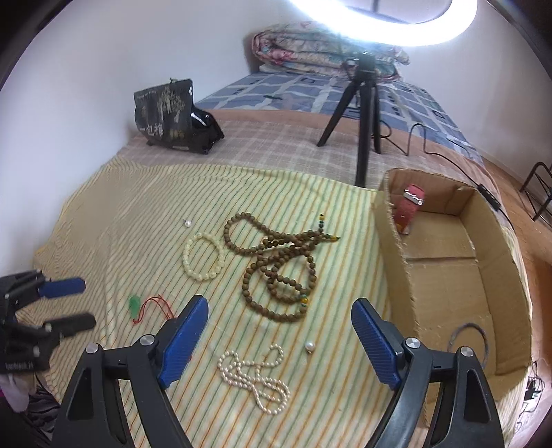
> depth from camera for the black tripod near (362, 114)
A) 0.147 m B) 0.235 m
B
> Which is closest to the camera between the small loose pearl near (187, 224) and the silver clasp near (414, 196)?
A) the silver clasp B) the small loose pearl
A
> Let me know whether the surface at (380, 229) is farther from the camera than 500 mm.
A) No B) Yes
A
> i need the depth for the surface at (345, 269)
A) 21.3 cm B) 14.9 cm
A
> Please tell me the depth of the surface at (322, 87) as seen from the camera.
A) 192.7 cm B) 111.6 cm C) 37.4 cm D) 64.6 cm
D
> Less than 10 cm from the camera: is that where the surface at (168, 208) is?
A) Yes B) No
B
